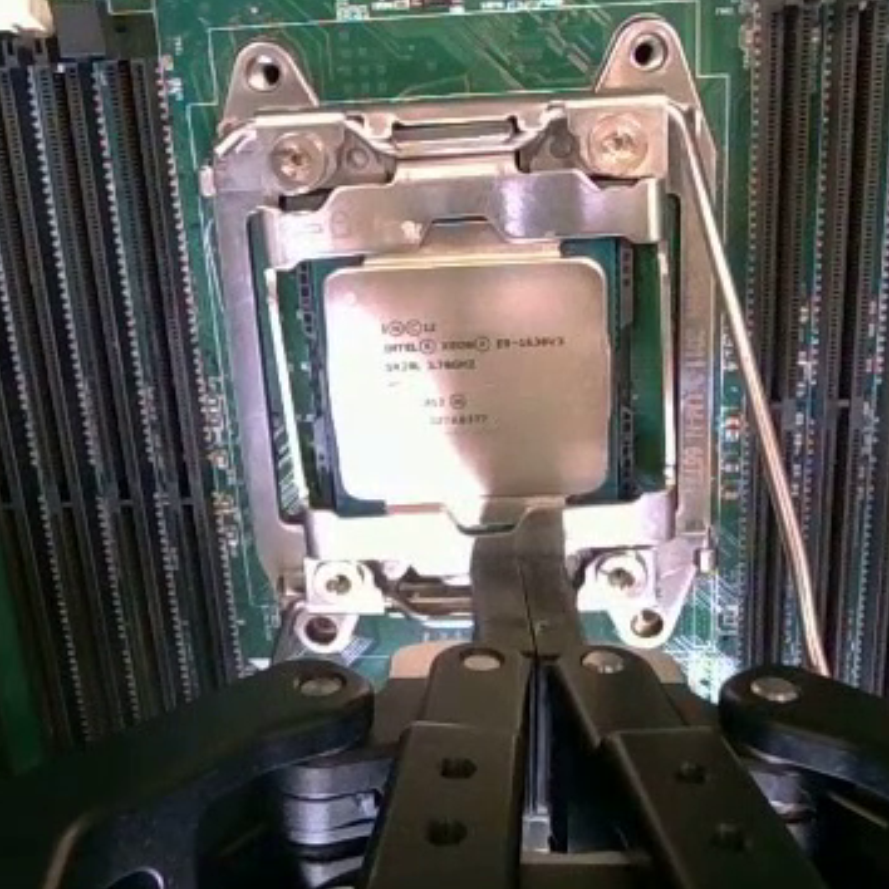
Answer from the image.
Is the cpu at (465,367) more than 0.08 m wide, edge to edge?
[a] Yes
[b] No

b

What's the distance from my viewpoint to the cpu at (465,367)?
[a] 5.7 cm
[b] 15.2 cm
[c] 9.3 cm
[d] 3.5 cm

b

